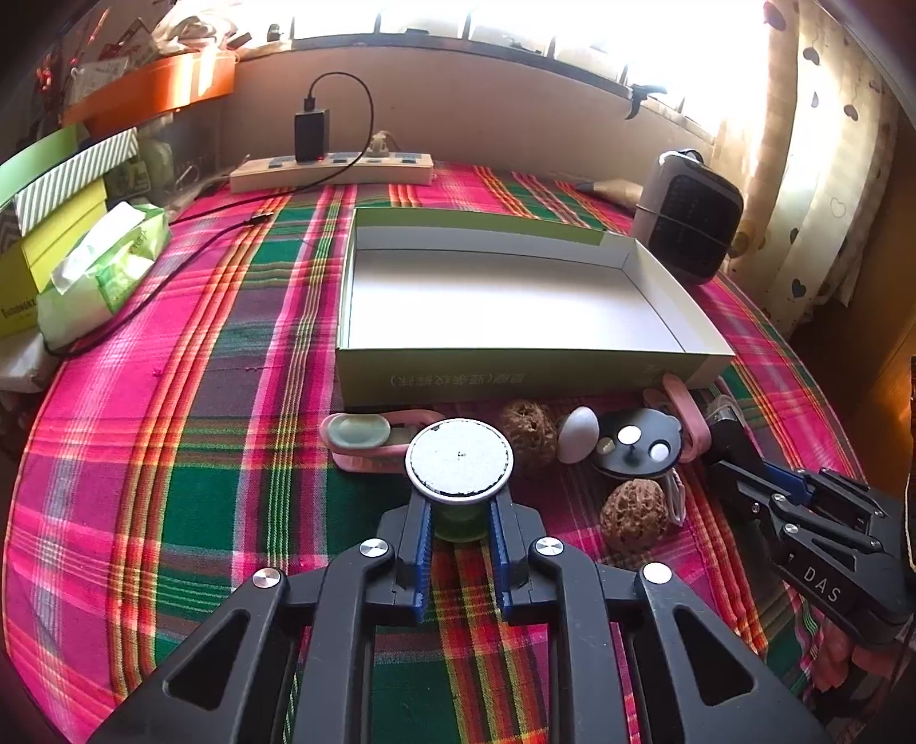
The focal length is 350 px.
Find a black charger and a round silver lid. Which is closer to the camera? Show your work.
Black charger: pixel (311, 135), depth ≈ 30.9 cm
Round silver lid: pixel (460, 464), depth ≈ 10.9 cm
Compare the depths: 10.9 < 30.9
Closer to the camera: round silver lid
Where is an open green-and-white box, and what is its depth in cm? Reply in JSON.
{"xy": [516, 375], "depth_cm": 15.5}
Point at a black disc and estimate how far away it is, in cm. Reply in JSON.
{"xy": [636, 444], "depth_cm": 14.2}
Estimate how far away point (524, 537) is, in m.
0.084
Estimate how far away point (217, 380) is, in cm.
15.0
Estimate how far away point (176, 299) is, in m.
0.183
